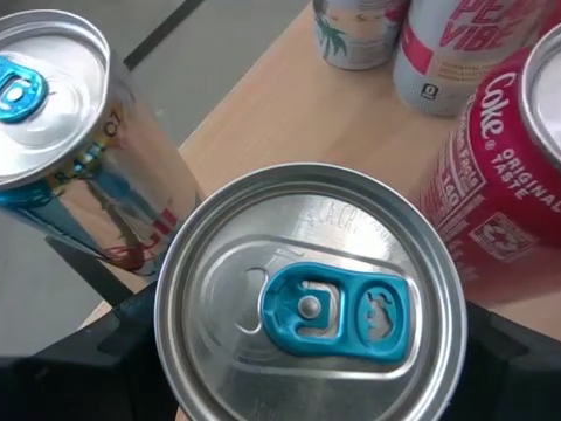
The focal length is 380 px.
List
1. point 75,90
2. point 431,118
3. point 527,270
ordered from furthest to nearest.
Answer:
point 431,118, point 527,270, point 75,90

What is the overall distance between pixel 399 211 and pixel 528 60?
5.4cm

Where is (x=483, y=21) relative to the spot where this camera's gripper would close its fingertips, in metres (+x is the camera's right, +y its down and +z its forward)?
(0.083, -0.100, 0.056)

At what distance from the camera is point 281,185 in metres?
0.08

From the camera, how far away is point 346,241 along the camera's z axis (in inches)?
2.93

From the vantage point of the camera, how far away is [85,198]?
0.303 feet

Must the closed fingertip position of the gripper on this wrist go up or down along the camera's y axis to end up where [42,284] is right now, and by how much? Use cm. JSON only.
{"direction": "down", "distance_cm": 23.8}

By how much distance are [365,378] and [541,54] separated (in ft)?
0.29

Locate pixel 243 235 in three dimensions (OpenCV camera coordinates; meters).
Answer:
(-0.007, 0.005, 0.073)

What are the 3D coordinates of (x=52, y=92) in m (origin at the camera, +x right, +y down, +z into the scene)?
(-0.055, -0.028, 0.088)

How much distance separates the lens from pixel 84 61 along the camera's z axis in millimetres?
91

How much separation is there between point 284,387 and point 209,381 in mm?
13

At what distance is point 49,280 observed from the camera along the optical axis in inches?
49.48

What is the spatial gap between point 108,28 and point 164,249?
185.7cm

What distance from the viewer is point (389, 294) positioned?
0.07 m

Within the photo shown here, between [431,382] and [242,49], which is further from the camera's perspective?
[242,49]

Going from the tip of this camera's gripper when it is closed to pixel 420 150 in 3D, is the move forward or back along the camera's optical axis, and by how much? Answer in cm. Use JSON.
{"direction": "forward", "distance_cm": 11.3}

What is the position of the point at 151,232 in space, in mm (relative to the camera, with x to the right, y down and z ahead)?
(-44, 7, 126)

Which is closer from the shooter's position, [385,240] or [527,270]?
[385,240]

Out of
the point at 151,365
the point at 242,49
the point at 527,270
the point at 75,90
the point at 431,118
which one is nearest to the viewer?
the point at 151,365

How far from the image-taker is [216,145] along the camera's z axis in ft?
0.77

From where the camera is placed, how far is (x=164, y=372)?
0.207 feet

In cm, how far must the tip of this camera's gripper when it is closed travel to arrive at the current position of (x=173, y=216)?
5.2

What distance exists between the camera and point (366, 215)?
77mm

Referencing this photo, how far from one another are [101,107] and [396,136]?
0.18 metres

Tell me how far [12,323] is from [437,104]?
4.860 ft

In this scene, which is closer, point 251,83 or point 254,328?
point 254,328
